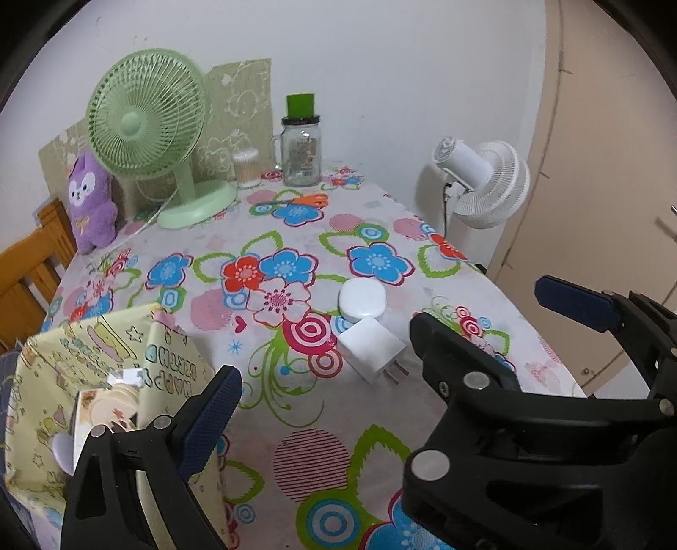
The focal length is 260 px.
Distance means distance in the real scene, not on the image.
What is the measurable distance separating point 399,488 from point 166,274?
14.29 inches

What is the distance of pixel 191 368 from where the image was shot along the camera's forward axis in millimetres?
157

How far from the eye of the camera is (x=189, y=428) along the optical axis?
66 millimetres

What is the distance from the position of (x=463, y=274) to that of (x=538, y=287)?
0.190 meters

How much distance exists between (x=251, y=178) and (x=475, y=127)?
0.742 m

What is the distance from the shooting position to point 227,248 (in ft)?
1.105

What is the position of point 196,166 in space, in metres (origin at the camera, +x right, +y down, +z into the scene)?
(-0.322, -0.290, 0.464)

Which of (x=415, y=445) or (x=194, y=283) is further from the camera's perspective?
(x=194, y=283)

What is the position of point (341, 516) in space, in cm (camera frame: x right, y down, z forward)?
(0.0, 15.3, 13.2)

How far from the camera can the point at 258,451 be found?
0.165 meters

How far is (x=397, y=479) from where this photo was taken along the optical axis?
5.98 inches

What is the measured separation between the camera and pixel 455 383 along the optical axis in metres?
0.064

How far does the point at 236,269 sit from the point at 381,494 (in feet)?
0.938

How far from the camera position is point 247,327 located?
0.245 m

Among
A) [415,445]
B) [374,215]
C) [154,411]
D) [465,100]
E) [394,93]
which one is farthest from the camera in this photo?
[465,100]

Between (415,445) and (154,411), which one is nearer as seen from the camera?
(154,411)

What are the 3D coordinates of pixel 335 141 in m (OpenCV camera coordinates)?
(-0.013, -0.384, 0.568)

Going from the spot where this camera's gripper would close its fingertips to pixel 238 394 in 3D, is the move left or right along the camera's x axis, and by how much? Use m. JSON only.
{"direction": "left", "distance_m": 0.046}

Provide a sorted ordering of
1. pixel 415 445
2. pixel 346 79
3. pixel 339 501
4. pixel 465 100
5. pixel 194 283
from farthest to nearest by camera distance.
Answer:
1. pixel 465 100
2. pixel 346 79
3. pixel 194 283
4. pixel 415 445
5. pixel 339 501

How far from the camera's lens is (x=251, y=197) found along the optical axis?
0.449 meters

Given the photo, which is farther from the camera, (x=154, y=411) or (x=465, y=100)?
(x=465, y=100)

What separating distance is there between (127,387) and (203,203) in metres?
0.375

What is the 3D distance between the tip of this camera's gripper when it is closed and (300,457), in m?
0.096

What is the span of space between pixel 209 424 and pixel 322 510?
123mm

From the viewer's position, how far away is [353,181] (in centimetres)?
49.5

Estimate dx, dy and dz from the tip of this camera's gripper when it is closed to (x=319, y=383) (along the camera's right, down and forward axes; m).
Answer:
(-0.018, 0.038, 0.078)

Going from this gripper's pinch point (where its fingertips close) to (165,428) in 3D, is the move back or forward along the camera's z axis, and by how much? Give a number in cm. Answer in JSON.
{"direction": "back", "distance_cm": 6.7}
